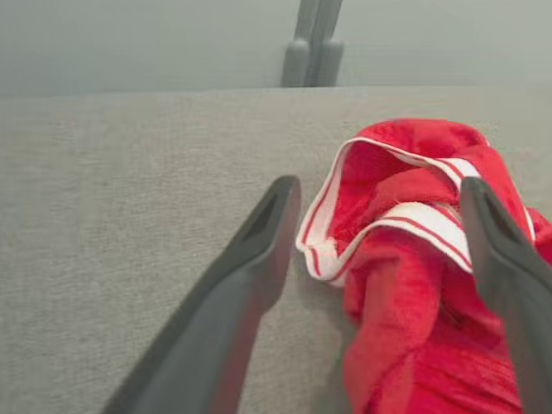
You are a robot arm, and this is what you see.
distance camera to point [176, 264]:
26.0 centimeters
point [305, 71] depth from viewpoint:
69.1 centimeters
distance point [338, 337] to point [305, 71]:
54.6 centimeters
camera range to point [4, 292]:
24.4 centimeters
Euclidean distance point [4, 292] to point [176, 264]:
8.4 centimeters
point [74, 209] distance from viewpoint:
27.8 centimeters
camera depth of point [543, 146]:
38.2 centimeters
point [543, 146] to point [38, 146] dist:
45.0 centimeters
